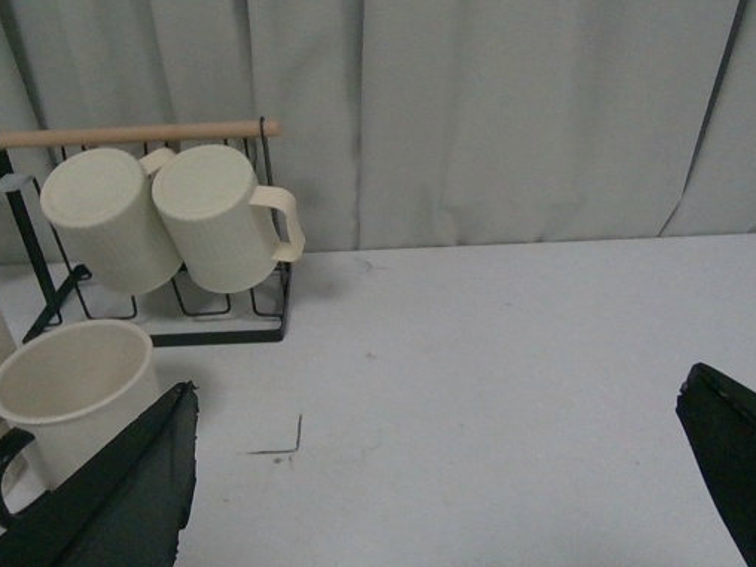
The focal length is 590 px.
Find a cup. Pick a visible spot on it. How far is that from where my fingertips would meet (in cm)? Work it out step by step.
Where the fingertips would meet: pixel (413, 386), depth ≈ 10.0 cm
Cup: pixel (66, 399), depth ≈ 40.2 cm
Forward = object depth − fingertip depth = 40.2 − 10.0 = 30.2 cm
Right of the fingertips ≈ -21.3 cm
Down from the fingertips ≈ 7.8 cm
Distance = √(forward² + right² + down²) = √(30.2² + (-21.3)² + 7.8²) = 37.8 cm
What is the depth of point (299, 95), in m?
0.53
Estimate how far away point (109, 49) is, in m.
0.50
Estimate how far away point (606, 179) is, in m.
0.60
